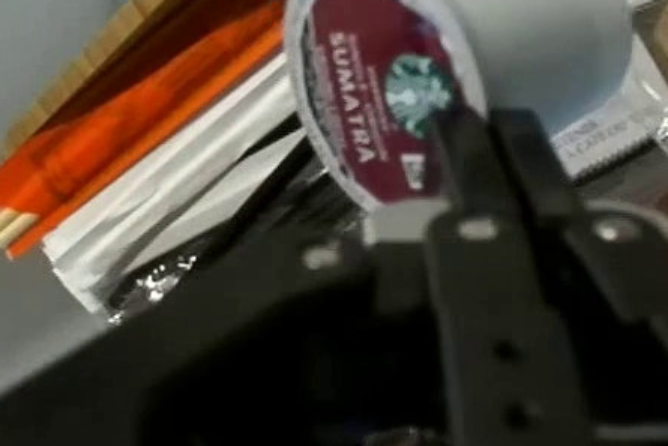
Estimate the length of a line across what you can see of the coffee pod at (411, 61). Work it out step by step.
Physical span ≈ 6.3 cm
Opposite edges: (293, 89), (630, 11)
Apparent span = √((630 − 293)² + (89 − 11)²) = 346 px
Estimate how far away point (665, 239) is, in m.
0.126
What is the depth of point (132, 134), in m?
0.355
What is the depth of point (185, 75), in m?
0.347
